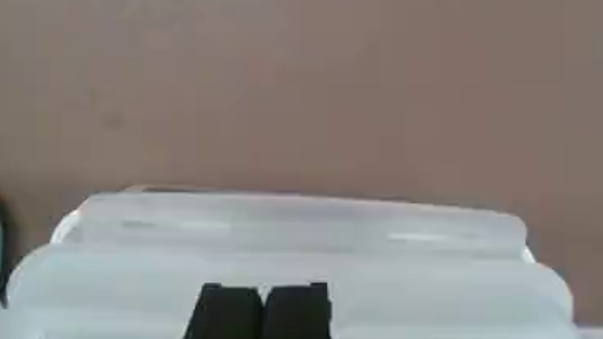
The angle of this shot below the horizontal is 80 degrees.
